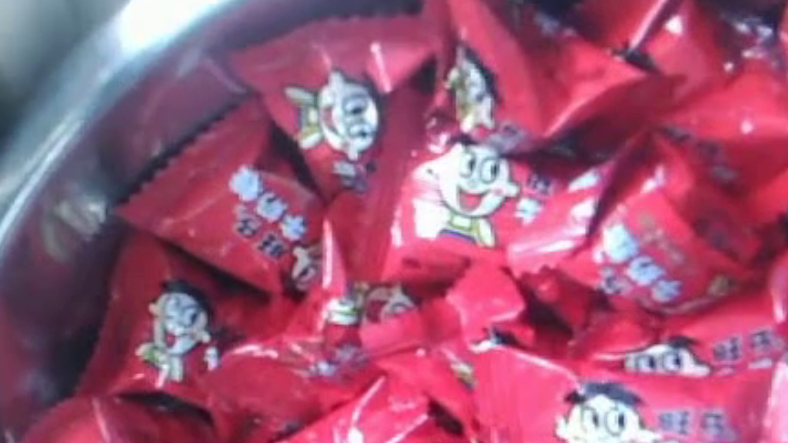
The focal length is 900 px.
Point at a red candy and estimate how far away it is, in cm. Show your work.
Location: (228, 199)
Endpoints: (181, 152), (307, 288)
Size in pixels = √((307 - 181)² + (288 - 152)²) = 185 px
Physical size ≈ 2.9 cm
Depth = focal length × physical size / size in pixels = 900 × 2.9 / 185 = 14.1 cm
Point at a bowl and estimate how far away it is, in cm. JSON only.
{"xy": [17, 292], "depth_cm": 14.2}
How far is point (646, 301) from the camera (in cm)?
12.1
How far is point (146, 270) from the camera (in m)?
0.150
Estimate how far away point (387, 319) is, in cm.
13.8
